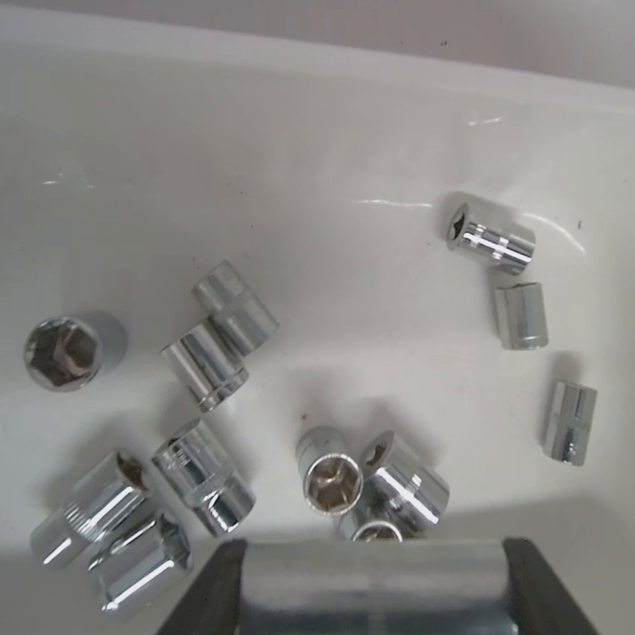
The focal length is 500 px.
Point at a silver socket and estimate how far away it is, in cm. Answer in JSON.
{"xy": [193, 459], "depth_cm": 14.7}
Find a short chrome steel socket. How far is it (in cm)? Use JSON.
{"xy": [109, 491], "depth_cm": 14.1}
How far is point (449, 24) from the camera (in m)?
0.177
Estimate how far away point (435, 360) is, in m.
0.173
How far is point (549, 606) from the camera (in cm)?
7.3
